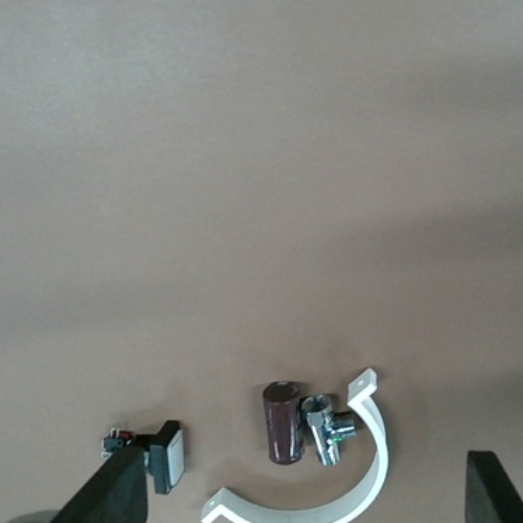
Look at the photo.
Q1. To aim at the white curved clamp, where should the TCP go, across and up or down (m)? Round it.
A1. 0.06 left / 0.17 down

Q2. How far is the white curved clamp beyond where the jaws currently end, along the gripper axis (m)? Round it.
A2. 0.29

Q3. Which way to the brown cylinder from the tool tip, left or right?
A3. left

Q4. How far past the fingertips, in the pointing direction, is the brown cylinder (m)? Round it.
A4. 0.25

